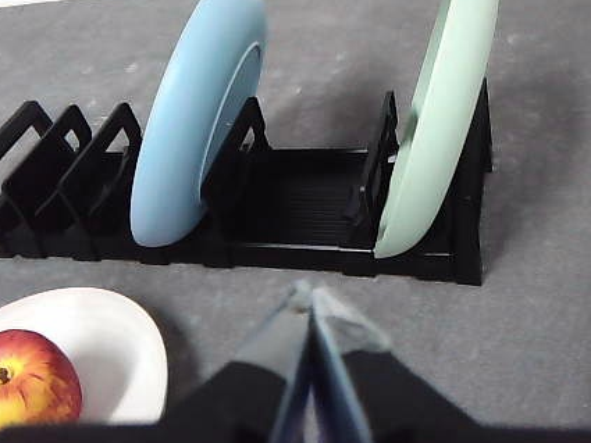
Less than 100 cm from the camera: is that where the rack at (x=276, y=206) is? Answer in JSON. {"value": true}
Can the camera see the plate right now? Answer in JSON. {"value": true}
